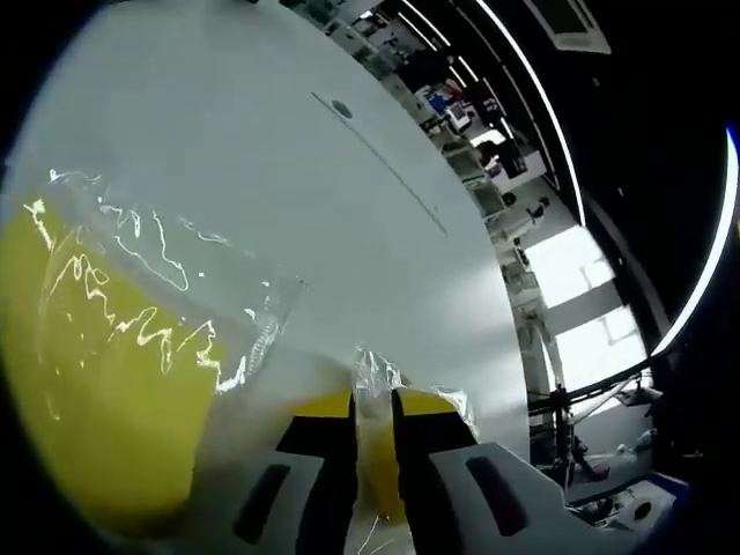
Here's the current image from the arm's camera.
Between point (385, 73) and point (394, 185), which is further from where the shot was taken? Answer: point (385, 73)
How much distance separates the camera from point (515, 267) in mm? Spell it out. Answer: four thousand four millimetres
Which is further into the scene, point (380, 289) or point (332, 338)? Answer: point (380, 289)
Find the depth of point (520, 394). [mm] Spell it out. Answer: four hundred forty-three millimetres
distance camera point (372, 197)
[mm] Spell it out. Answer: two hundred thirty-seven millimetres
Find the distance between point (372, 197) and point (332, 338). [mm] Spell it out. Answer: one hundred fifty-seven millimetres
